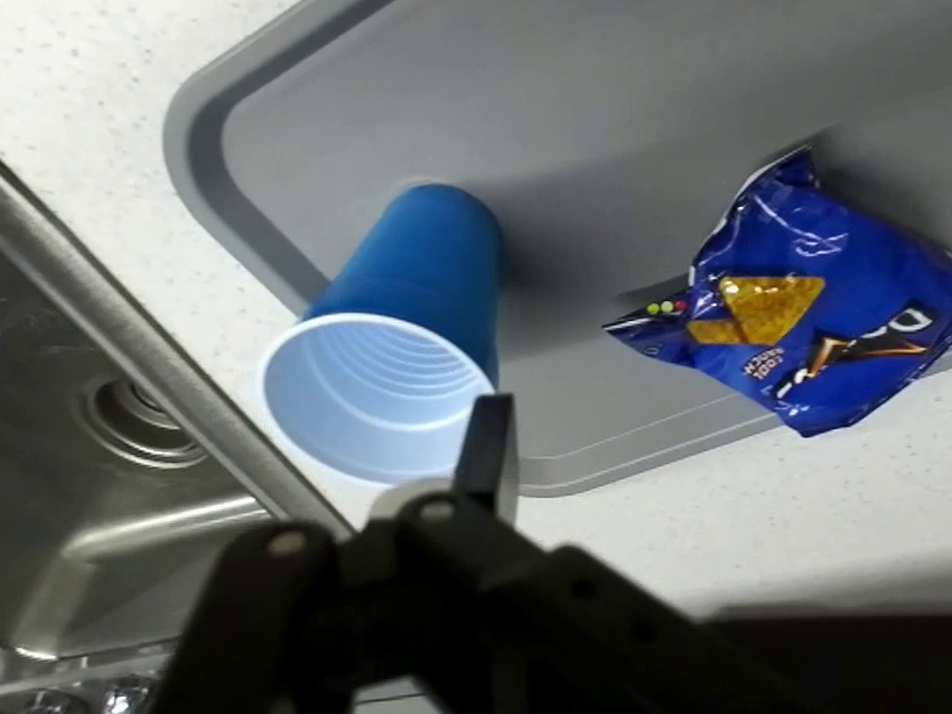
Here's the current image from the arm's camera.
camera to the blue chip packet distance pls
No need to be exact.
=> 369 mm
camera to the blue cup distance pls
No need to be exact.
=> 340 mm
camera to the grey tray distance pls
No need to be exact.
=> 341 mm
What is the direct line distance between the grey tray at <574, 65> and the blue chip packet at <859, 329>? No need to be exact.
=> 164 mm
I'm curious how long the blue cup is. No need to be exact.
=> 130 mm
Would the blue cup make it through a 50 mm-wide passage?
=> no
